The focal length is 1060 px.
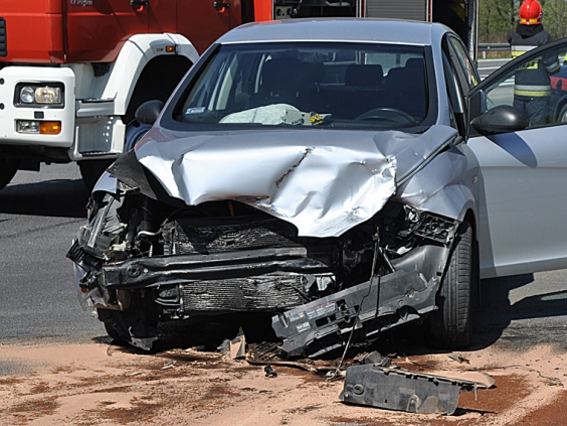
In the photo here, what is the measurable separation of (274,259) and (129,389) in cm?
92

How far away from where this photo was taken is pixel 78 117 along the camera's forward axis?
9.27 m

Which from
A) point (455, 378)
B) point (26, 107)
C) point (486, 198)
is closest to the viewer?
point (455, 378)

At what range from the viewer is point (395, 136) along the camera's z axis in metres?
5.44

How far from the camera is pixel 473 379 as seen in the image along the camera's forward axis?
5.00m

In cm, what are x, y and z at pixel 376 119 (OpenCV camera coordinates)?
(53, -53, 597)

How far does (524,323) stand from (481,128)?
1243 millimetres

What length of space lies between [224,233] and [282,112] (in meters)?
1.20

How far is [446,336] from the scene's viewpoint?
17.7 ft

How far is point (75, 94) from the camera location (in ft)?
30.5

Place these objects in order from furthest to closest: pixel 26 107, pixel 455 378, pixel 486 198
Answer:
pixel 26 107 → pixel 486 198 → pixel 455 378

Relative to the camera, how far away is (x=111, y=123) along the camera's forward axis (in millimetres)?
9590

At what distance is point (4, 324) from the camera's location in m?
6.24

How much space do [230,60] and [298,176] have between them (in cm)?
187

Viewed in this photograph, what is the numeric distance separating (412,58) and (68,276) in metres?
3.02

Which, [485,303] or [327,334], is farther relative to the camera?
[485,303]

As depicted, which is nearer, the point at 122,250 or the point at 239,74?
the point at 122,250

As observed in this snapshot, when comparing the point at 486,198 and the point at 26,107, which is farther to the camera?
the point at 26,107

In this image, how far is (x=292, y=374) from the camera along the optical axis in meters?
5.13

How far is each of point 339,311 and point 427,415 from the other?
2.33 ft

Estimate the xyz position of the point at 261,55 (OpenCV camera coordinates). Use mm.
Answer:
(-135, -978, 6594)

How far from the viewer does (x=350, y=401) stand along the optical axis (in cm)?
462

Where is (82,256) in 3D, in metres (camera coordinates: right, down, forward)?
(-1.02, 0.22, 5.41)
